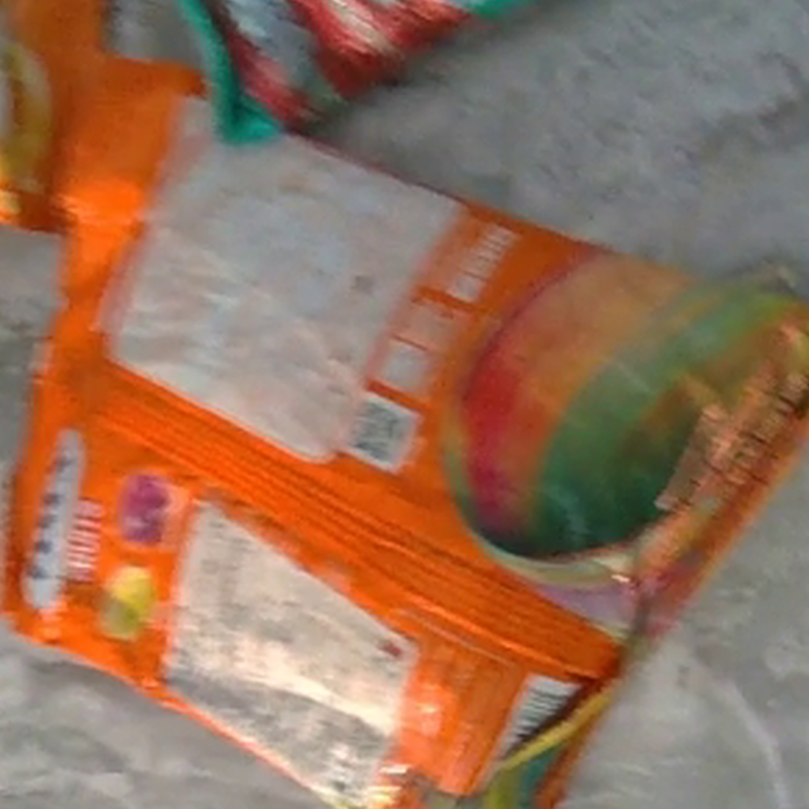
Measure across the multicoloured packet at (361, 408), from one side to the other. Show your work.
True size ≈ 12.5 cm
Edges: (177, 707), (485, 208)
Apparent size = √((485 − 177)² + (707 − 208)²) = 586 px
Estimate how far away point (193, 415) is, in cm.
22.0
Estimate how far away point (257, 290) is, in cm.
21.2
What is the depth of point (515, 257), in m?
0.196
